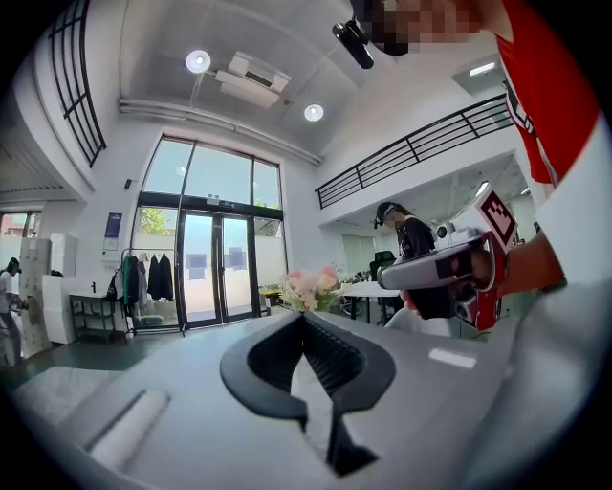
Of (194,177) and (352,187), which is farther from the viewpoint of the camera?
(352,187)

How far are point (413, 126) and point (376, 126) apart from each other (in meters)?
1.06

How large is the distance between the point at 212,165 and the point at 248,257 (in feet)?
8.38

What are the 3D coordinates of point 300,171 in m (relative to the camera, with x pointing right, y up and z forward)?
(-0.117, 2.409, 4.624)

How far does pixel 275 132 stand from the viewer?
4.04m

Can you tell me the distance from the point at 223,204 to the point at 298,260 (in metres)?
2.35

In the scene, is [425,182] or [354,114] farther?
[354,114]

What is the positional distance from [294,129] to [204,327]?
20.557 ft

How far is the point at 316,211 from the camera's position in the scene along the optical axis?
186.79 inches

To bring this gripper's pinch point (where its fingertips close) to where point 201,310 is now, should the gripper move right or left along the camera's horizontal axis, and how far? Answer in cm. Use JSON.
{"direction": "left", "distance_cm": 204.5}

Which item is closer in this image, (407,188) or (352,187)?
(407,188)

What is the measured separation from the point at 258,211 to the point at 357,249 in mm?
4384

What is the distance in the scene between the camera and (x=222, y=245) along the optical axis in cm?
290.7

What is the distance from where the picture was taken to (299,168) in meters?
4.62

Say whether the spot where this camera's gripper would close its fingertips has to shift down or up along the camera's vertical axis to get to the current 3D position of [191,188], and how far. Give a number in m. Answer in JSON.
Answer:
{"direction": "up", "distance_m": 1.273}

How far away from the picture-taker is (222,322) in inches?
99.25

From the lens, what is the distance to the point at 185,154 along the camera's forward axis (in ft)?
8.50

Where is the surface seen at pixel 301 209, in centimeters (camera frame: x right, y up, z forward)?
(-7.5, 101.0, 430.3)

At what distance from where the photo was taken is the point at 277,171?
14.442ft

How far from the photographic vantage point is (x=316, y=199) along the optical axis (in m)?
4.82

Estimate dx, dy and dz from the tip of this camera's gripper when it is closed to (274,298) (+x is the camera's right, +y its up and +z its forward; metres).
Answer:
(-0.670, -1.213, 2.993)

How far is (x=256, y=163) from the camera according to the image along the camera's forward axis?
396.4cm

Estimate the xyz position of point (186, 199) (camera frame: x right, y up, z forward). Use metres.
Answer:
(-2.475, 0.905, 2.487)

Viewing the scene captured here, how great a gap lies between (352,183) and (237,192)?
10.353ft

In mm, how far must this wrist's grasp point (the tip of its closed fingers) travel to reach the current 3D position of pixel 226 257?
3289
